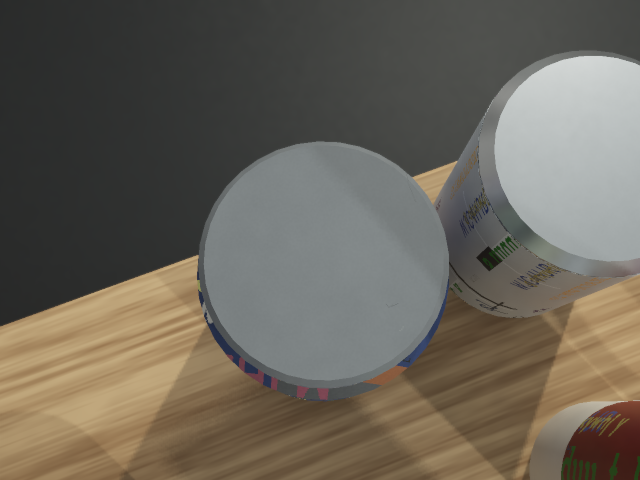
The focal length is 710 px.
> need distance the can at <548, 188> to the jar at <323, 270>
Answer in cm. Number only.
7.2
> need distance the spot at pixel <425, 287> to the spot at pixel <254, 327>
Answer in cm. Number only.
5.2
> need distance the spot at pixel <254, 112> to the spot at pixel <573, 439>
Answer in cm. Number only.
84.7
> need distance the spot at pixel <628, 135> to the spot at pixel <605, 443>
Answer in cm. Number only.
10.0
> From this vantage point, how far off is the spot at pixel <573, 439>? Answer in cm. Number only.
26.3
> Is the separation between the can at <548, 188> and the camera under 30 centimetres? Answer yes or no.
yes
> Find the depth of the jar at <323, 270>. Answer in cm. Number only.
21.2
